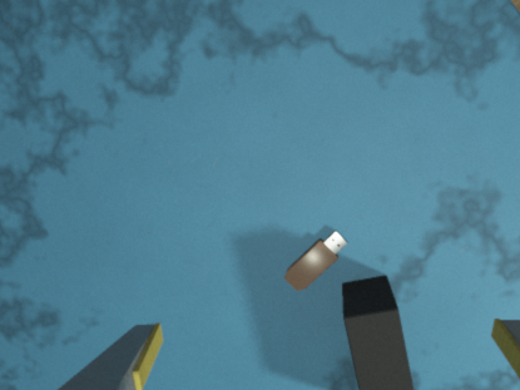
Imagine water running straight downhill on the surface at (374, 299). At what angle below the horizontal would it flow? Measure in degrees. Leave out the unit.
90
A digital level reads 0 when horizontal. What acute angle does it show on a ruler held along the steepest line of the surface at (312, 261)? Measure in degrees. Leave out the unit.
0
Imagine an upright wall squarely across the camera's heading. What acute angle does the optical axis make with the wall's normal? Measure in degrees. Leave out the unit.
77
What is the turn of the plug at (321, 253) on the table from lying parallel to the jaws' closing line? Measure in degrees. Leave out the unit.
44
